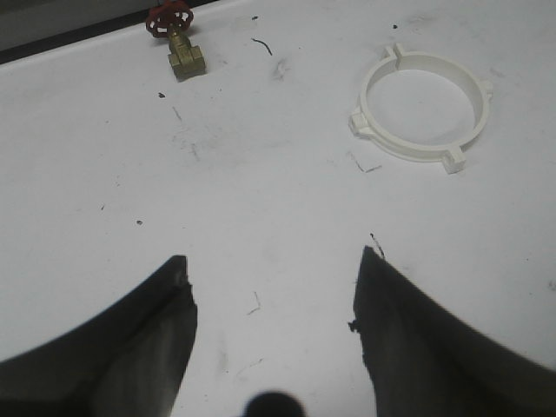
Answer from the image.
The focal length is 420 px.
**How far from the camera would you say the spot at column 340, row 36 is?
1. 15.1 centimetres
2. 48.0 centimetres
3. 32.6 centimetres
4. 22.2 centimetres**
2

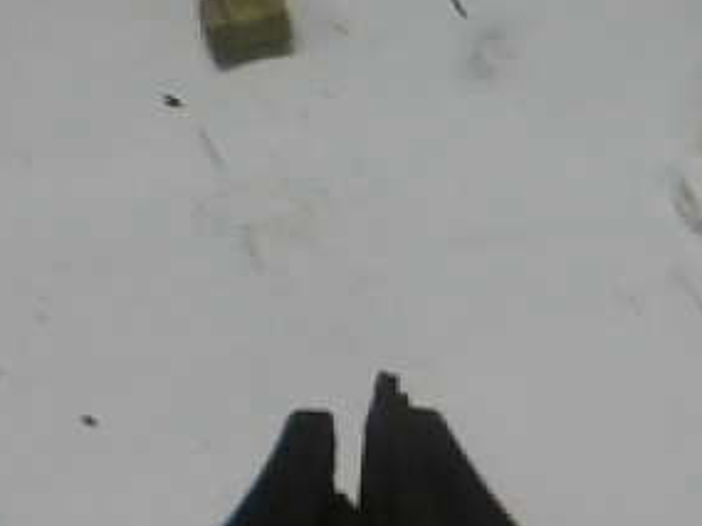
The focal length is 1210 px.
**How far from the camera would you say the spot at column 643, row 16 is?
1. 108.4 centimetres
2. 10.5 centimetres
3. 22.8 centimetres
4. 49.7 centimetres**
4

